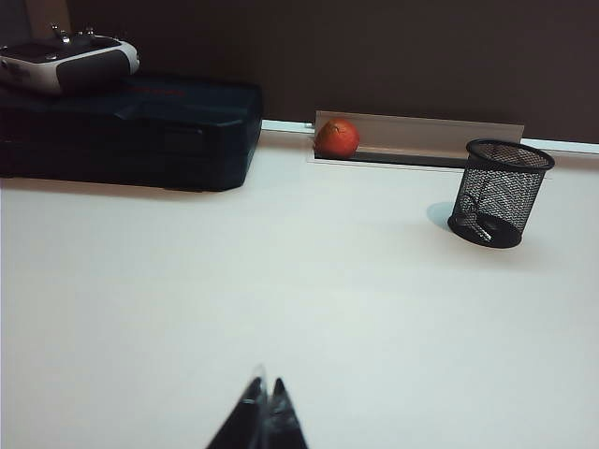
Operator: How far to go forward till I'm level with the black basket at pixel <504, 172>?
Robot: 35.1 cm
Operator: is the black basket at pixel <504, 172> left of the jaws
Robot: No
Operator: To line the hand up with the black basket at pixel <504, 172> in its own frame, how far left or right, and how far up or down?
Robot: Right: 20.9 cm; down: 8.7 cm
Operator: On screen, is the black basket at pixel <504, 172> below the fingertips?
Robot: No
